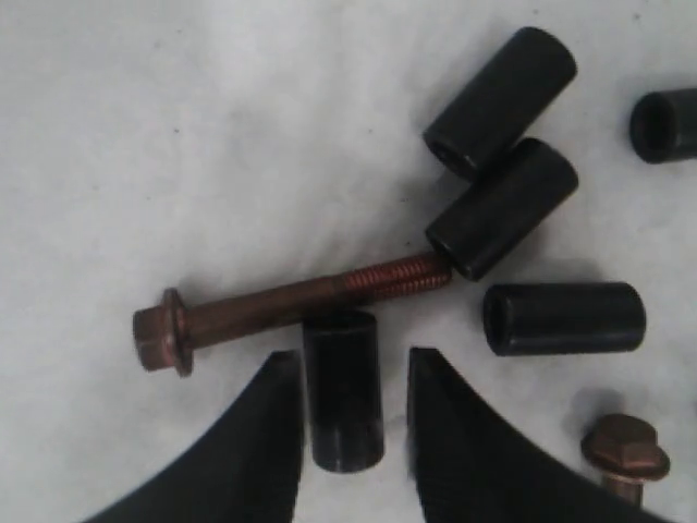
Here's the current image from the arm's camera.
I'm wondering how far the long copper bolt near (283, 305) is from the surface at (68, 148). (Unit: meters) Leave out the unit.
0.062

From where this photo was taken, how far away is the long copper bolt near (283, 305), in meters? Leave out the unit.
0.129

the depth at the surface at (223, 170), in meters? Leave out the unit.
0.131

Depth reading at the surface at (68, 148), in meters? Leave out the unit.
0.126

What distance is the surface at (555, 132) from the camera at, in meters? Leave out the unit.
0.143

Please tell me the depth of the surface at (138, 207) as seen from the camera. (Unit: meters) Leave out the unit.
0.129

What's the depth of the surface at (145, 105) in this frame, in meters? Leave out the unit.
0.127

